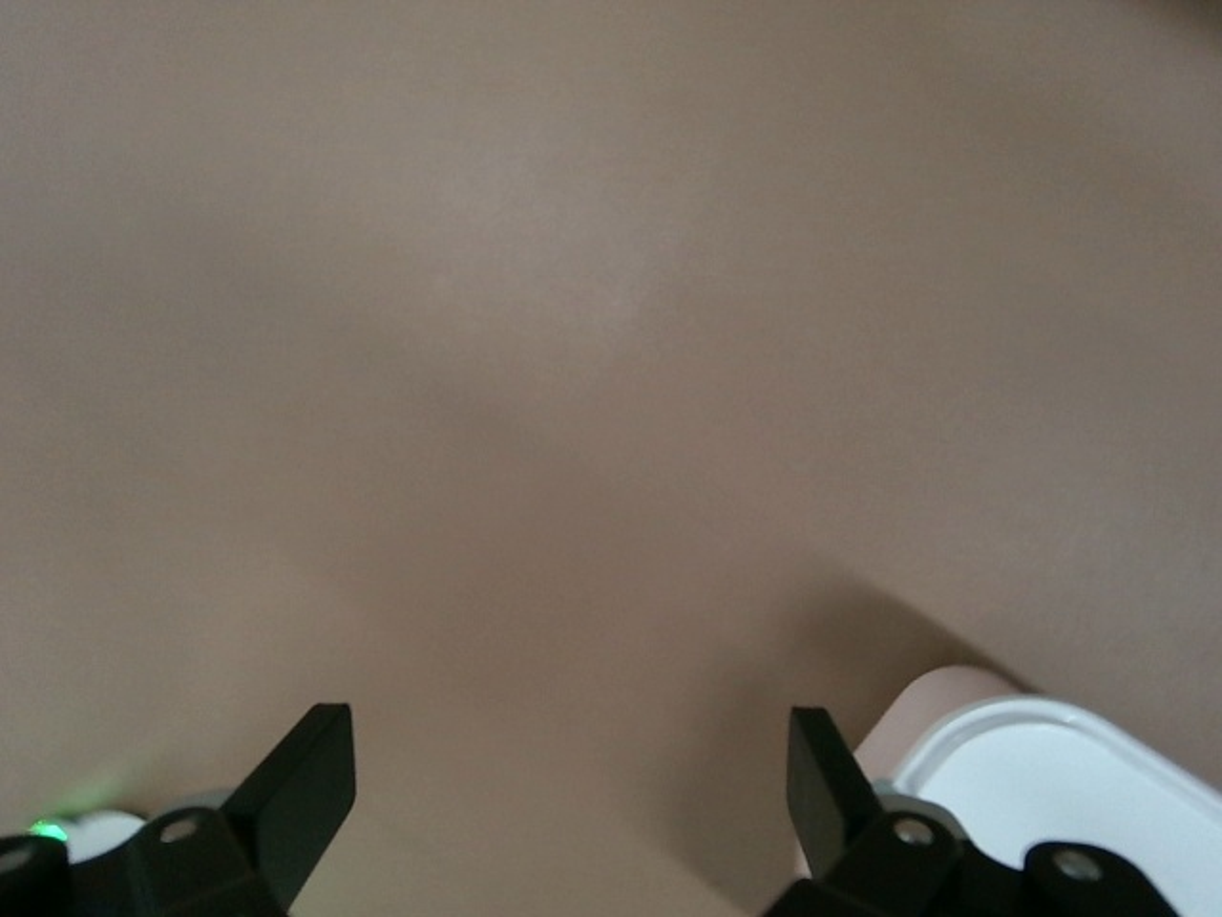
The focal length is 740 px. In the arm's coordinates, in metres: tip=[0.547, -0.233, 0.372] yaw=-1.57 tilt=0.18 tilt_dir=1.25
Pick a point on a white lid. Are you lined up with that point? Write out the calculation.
White lid: at (1028, 772)
Where the gripper would land: (690, 535)
Gap right in the image: about 0.175 m
Gap up in the image: about -0.097 m
Image right, in the arm's axes = (cos(yaw), sin(yaw)) = (cos(-1.57), sin(-1.57)) = (0.001, -1.000)
Image up, in the arm's axes = (-sin(yaw), cos(yaw)) = (1.000, 0.001)
Move = gap right * image right + gap up * image up = 0.175 * (0.001, -1.000) + (-0.097) * (1.000, 0.001) = (-0.097, -0.175) m
Goal = tip + move = (0.547, -0.233) + (-0.097, -0.175) = (0.450, -0.408) m
Length of the move = sqrt((-0.097)^2 + (-0.175)^2) = 0.200 m
Lined up (within 0.02 m)? 0.200 >= 0.02, so no
